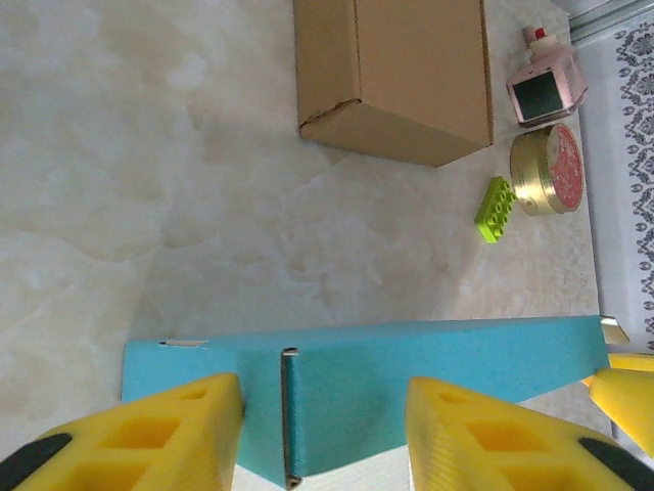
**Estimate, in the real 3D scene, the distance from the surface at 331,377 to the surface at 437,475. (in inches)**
A straight line from the surface at 331,377 to the surface at 437,475 would be 1.2 in long.

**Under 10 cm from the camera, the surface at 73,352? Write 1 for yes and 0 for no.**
0

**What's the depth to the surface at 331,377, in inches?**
The surface at 331,377 appears at a camera distance of 3.6 in.

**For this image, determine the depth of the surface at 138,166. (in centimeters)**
From the viewpoint of this photo, the surface at 138,166 is 19.1 cm away.

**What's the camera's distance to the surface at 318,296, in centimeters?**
The surface at 318,296 lies at roughly 25.5 cm from the camera.

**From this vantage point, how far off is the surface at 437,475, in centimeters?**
From the viewpoint of this photo, the surface at 437,475 is 7.0 cm away.

